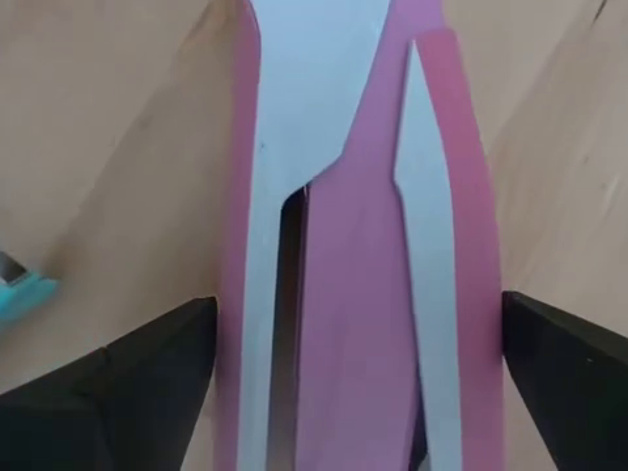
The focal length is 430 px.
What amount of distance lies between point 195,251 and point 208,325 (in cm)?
3.2

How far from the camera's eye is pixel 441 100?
0.090 m

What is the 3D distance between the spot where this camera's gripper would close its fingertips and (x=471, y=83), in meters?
0.076

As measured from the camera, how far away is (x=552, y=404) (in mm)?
83

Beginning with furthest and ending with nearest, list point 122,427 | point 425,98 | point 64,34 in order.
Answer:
point 64,34, point 425,98, point 122,427

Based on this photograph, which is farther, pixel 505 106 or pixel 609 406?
pixel 505 106

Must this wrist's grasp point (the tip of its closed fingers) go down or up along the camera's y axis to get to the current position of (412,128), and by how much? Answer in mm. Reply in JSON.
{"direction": "up", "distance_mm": 42}

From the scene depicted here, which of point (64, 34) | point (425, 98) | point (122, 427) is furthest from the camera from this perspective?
point (64, 34)

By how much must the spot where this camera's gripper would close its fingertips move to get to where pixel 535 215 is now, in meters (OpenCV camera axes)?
(0.057, -0.026, 0.022)

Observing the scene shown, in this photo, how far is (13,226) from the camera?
11.9 centimetres

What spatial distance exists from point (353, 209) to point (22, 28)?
0.342 ft

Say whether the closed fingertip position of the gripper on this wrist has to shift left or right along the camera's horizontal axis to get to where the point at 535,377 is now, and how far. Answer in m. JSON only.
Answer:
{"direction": "right", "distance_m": 0.035}

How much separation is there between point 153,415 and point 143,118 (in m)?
0.082

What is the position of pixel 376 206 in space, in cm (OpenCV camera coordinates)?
(1.3, -0.6, 9.2)

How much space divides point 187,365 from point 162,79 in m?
0.080

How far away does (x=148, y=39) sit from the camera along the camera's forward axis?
0.389 ft

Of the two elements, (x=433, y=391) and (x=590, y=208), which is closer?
(x=433, y=391)

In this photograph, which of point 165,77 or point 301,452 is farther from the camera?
point 165,77

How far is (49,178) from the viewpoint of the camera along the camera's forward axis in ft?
0.390

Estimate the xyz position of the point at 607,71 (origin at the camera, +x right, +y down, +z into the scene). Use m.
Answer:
(0.092, -0.051, 0.130)

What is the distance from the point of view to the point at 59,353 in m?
0.122

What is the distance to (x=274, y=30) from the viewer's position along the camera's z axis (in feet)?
0.285

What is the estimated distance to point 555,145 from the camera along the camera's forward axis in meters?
0.130

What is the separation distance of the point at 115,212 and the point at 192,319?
5.1 centimetres

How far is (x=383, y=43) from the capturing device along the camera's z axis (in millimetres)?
88

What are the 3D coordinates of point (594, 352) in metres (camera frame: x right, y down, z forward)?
(0.049, 0.020, 0.072)
